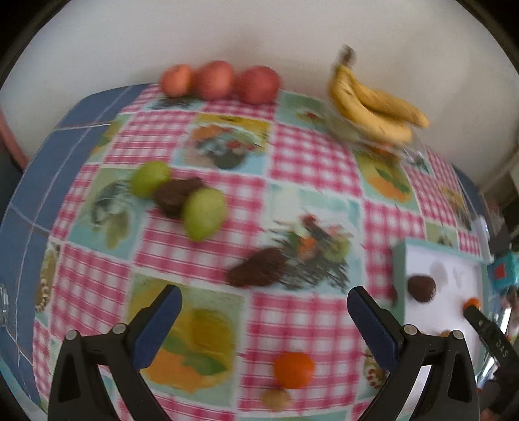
> The dark brown fruit seen at (262, 269) — how wide is it in reality in mm?
Edge to edge, the dark brown fruit seen at (262, 269) spans 28 mm.
> what length is the dark brown fruit seen at (262, 269)
I need it in mm.
The true length of the dark brown fruit seen at (262, 269), not its pixel size, is 48 mm.
> need distance the orange seen at (294, 369) to the dark brown fruit seen at (262, 269)
I need it in mm.
The estimated distance from the dark brown fruit seen at (262, 269) to the orange seen at (294, 369) is 88 mm.
